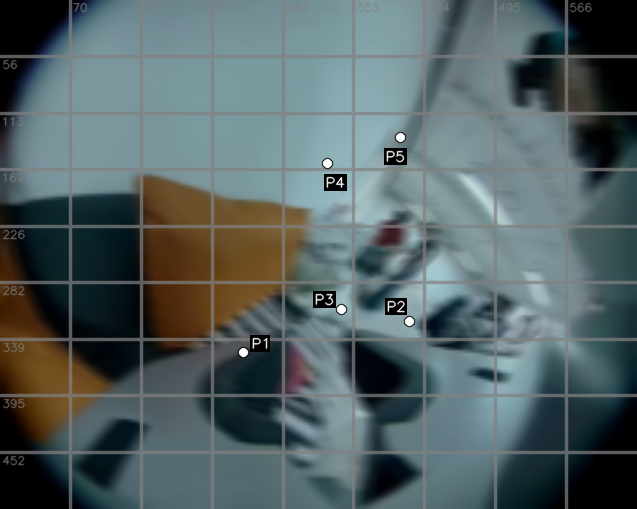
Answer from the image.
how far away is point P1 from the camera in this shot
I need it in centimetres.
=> approx. 5.5 cm
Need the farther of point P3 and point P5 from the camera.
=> point P5
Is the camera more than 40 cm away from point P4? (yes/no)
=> yes
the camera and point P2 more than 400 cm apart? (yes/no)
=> no
